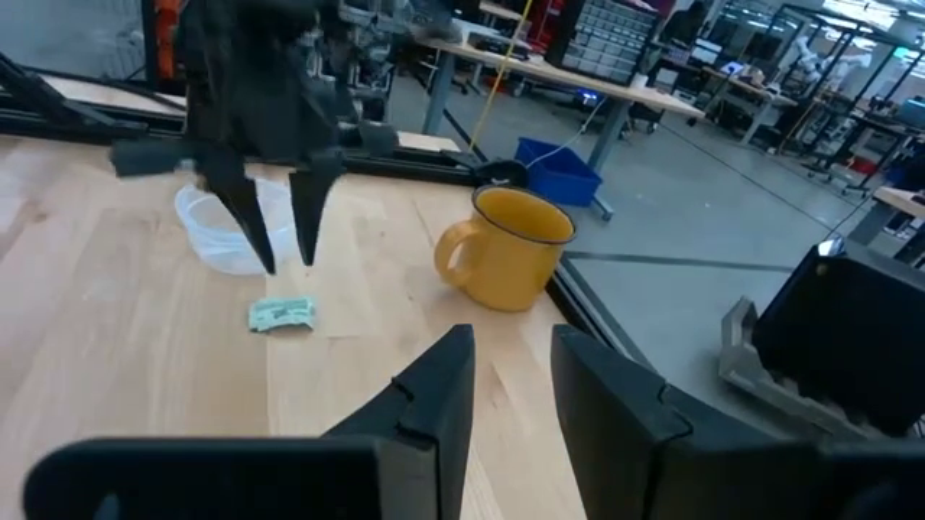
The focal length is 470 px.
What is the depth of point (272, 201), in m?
0.484
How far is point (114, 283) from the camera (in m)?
0.367
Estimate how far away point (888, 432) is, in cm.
178.9
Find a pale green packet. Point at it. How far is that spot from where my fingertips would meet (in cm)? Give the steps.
Where the fingertips would meet: pixel (510, 341), depth ≈ 10.9 cm
Pale green packet: pixel (275, 312), depth ≈ 38.9 cm
Ahead = object depth − fingertip depth = 38.9 − 10.9 = 28.0 cm
Right of the fingertips ≈ -16.9 cm
Down from the fingertips ≈ 2.4 cm
Distance = √(ahead² + right² + down²) = √(28.0² + (-16.9)² + 2.4²) = 32.8 cm
